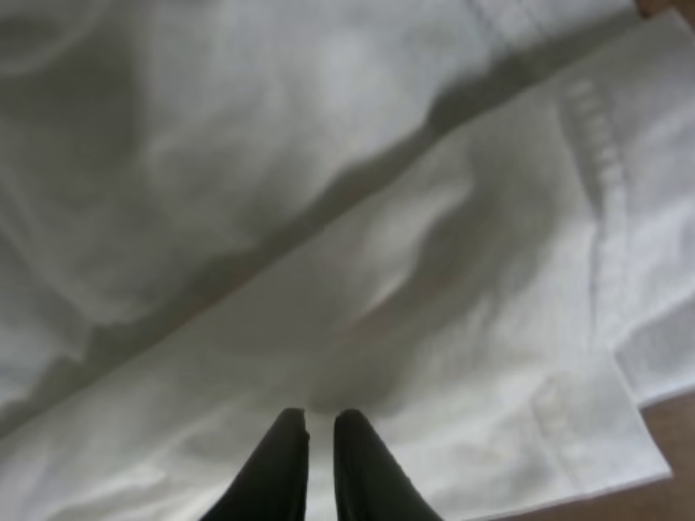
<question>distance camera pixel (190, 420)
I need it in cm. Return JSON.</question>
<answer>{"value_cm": 13.8}</answer>
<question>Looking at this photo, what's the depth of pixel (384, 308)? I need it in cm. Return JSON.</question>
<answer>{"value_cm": 11.8}</answer>
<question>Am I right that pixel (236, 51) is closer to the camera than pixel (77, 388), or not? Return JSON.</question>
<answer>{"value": true}</answer>
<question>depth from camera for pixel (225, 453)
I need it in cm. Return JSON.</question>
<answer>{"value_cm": 13.8}</answer>
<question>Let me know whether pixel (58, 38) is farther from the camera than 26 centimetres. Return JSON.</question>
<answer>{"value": false}</answer>
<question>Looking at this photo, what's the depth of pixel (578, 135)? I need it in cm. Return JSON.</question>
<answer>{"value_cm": 9.6}</answer>
